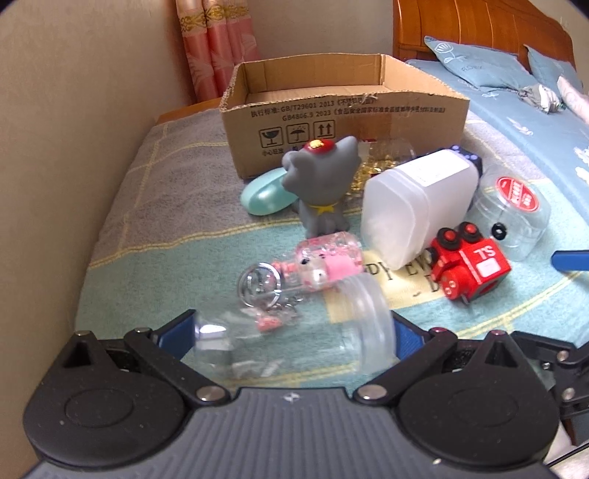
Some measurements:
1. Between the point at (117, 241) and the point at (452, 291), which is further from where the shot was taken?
the point at (117, 241)
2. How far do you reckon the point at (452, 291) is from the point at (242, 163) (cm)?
21 cm
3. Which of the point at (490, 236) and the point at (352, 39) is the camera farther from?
the point at (352, 39)
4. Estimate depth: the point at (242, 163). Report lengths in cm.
25 cm
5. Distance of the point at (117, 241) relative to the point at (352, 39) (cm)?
147 cm
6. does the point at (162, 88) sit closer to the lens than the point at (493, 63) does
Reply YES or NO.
YES
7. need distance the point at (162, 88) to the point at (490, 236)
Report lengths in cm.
65 cm
